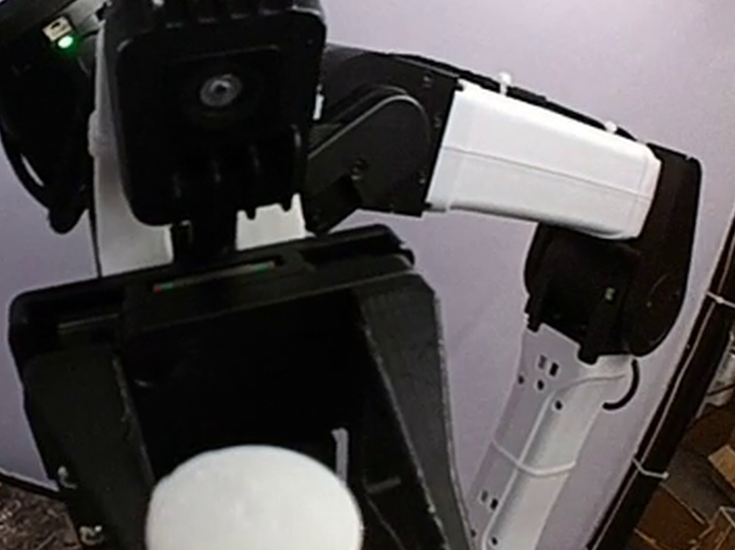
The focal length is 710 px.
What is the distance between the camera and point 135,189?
0.123 metres

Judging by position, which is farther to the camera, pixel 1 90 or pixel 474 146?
pixel 474 146

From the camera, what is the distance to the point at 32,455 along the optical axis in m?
0.704

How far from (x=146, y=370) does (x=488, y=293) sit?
1.872 feet

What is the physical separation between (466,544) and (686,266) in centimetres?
33.9

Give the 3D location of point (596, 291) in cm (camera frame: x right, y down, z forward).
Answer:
(13.8, 1.0, 41.3)

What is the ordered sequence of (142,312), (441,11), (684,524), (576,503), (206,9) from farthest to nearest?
1. (684,524)
2. (576,503)
3. (441,11)
4. (142,312)
5. (206,9)

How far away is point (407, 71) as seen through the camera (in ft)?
0.827

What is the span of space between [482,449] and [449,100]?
1.809 ft

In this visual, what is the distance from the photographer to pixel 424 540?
13.6 cm

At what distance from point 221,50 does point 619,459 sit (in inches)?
30.10

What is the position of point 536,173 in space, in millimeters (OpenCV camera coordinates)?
(79, -46, 324)

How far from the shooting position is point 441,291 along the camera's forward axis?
692mm

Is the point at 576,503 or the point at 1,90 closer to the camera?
the point at 1,90

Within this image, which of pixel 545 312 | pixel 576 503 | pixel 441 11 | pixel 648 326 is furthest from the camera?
pixel 576 503

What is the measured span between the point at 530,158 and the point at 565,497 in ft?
1.854

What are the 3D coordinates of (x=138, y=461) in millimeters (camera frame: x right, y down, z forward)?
(-42, 36, 126)

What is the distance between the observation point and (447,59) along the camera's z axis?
0.620 meters

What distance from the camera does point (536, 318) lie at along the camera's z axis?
0.448 m

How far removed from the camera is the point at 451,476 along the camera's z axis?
5.36 inches

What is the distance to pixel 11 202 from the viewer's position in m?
0.621

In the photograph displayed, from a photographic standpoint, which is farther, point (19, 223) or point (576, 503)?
point (576, 503)

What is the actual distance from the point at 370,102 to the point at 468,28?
0.419 metres
